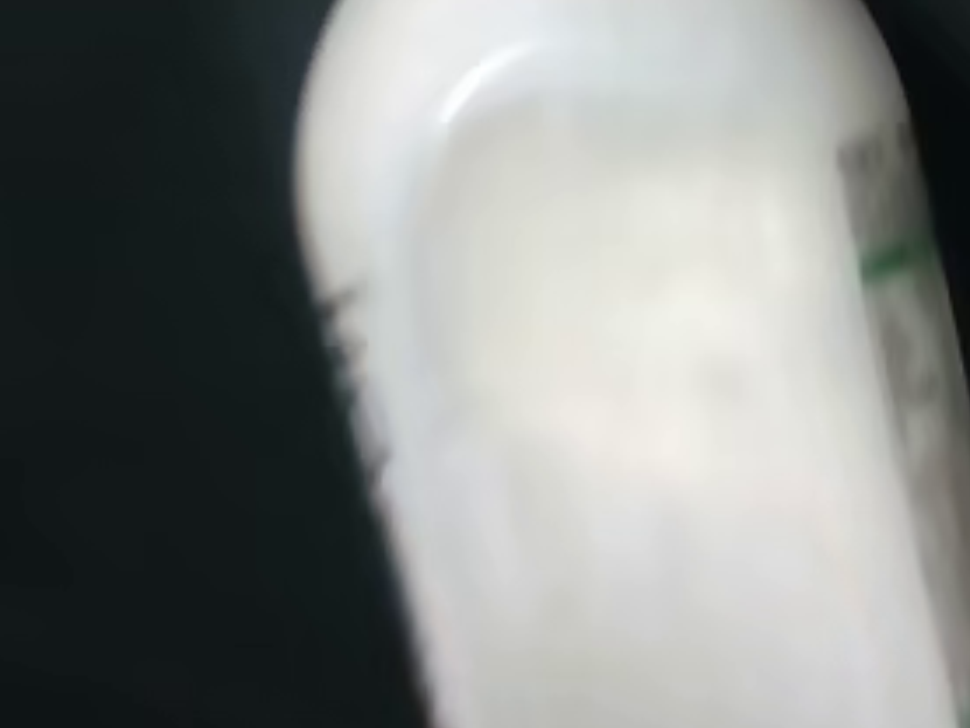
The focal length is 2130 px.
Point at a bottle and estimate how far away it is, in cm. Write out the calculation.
Position in the image: (649, 386)
Edges: (350, 400), (941, 268)
Size in pixels = √((941 - 350)² + (400 - 268)²) = 606 px
Real size ≈ 4.9 cm
Distance = focal length × real size / size in pixels = 2130 × 4.9 / 606 = 17.2 cm
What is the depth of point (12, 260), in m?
0.21
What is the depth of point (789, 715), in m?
0.17
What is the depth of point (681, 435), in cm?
16.3
